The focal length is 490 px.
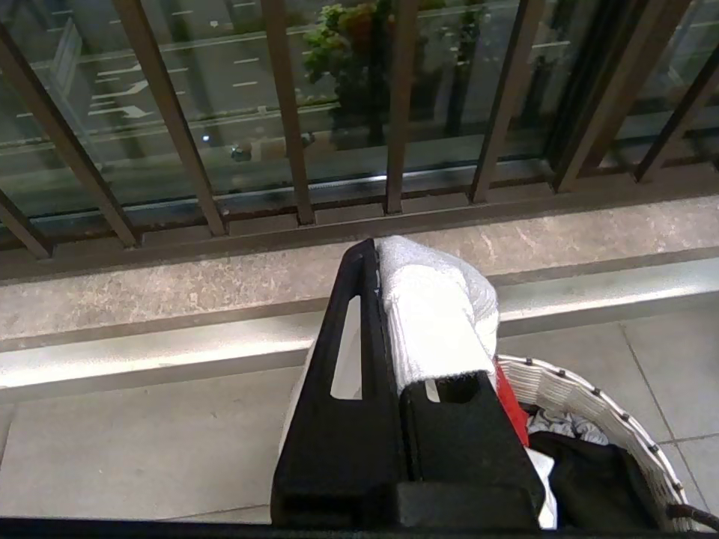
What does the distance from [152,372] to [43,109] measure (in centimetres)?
52.9

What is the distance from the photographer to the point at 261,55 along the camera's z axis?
51.6 centimetres

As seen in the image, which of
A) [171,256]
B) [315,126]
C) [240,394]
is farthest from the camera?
[240,394]

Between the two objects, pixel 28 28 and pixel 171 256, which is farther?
pixel 171 256

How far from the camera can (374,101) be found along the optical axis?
1.957 feet

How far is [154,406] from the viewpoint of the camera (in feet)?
2.97

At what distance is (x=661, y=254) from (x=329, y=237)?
508 millimetres

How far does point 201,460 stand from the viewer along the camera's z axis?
0.85 meters

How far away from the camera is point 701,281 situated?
3.017 feet

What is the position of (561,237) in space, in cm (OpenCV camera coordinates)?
(31.1, -4.9, 76.6)

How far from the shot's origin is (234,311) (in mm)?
710

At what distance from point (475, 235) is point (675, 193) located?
1.055ft

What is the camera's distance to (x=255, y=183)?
2.247 ft

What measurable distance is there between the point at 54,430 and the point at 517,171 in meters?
0.94

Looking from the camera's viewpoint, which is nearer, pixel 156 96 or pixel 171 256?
pixel 156 96

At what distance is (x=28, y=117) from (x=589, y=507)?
74.5cm

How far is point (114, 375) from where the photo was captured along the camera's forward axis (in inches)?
34.00

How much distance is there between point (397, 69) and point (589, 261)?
1.384ft

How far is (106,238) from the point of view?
0.71m

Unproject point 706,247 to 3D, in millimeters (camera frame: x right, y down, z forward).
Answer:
(531, -34, 763)

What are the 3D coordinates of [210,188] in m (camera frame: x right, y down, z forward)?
(-0.200, -0.109, 0.641)

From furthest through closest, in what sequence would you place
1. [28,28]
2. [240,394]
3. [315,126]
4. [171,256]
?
[240,394] → [171,256] → [315,126] → [28,28]

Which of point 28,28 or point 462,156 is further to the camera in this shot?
point 462,156
